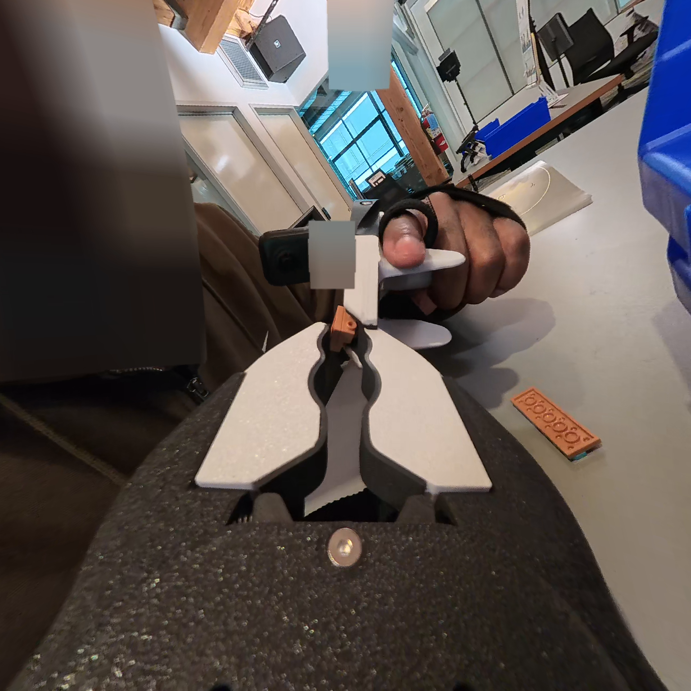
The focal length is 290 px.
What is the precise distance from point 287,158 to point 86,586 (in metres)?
4.115

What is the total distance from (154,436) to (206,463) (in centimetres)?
17.1

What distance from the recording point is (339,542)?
0.171 ft

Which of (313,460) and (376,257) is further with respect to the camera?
(376,257)

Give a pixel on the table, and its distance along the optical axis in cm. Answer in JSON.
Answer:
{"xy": [598, 336], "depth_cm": 18.6}

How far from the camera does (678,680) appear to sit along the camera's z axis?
0.270ft

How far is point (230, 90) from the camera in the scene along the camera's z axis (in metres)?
2.890

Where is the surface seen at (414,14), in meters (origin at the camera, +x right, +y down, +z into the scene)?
(1.144, -5.530, 4.839)

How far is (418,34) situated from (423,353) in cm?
706.6

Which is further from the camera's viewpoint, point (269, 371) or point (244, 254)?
point (244, 254)

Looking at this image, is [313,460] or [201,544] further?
[313,460]

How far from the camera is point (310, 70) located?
3627mm

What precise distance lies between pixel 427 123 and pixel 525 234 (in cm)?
307.2

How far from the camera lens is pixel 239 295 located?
30.3 centimetres

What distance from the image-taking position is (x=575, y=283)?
238 millimetres

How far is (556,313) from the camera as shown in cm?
22.5

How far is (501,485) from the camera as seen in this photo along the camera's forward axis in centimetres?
6.4

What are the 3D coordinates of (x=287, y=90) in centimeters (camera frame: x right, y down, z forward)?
(-75.3, -330.7, 375.5)
